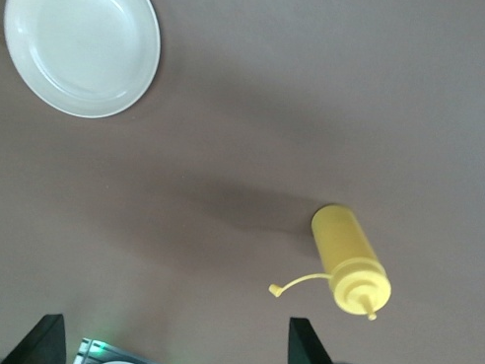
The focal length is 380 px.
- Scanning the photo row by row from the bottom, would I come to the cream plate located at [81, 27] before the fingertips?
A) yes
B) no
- B
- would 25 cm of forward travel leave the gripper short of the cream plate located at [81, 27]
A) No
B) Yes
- B
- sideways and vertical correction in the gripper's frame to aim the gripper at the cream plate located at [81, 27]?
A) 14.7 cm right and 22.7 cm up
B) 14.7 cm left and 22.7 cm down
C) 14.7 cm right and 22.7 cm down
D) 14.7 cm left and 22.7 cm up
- D
